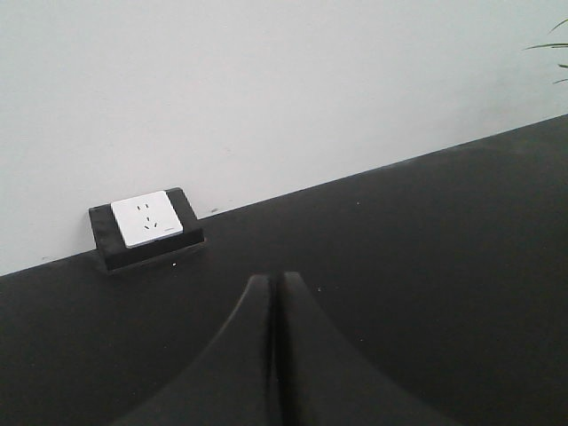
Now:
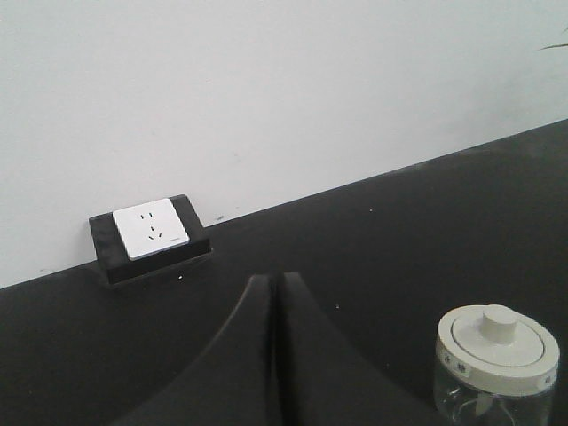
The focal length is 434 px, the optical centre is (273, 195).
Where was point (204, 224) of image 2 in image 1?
[198, 216]
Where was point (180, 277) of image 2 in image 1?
[174, 264]
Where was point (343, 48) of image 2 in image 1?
[334, 47]
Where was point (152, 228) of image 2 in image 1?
[147, 218]
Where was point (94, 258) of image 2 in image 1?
[93, 247]
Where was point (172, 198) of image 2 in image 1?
[167, 191]
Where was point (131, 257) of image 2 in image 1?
[128, 246]
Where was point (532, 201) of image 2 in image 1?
[514, 195]
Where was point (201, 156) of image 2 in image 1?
[196, 150]
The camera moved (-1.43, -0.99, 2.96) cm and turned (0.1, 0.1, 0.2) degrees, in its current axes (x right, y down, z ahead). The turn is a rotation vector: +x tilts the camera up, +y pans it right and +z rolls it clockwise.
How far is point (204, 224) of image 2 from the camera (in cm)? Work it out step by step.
Same point in image 1: (198, 216)
Lens distortion: small
Corrected for the turn = (198, 216) rotated by (-0.1, -0.1, -0.2) degrees = (197, 217)
Parallax in x = 197 - 204 = -7 px, too small to triangulate
Depth by eye: about 73.9 cm
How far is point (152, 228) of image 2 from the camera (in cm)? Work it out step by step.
Same point in image 1: (147, 218)
Lens distortion: small
Corrected for the turn = (147, 218) rotated by (-0.1, -0.1, -0.2) degrees = (146, 219)
Parallax in y = 219 - 228 = -9 px, too small to triangulate
Depth by eye: about 62.7 cm
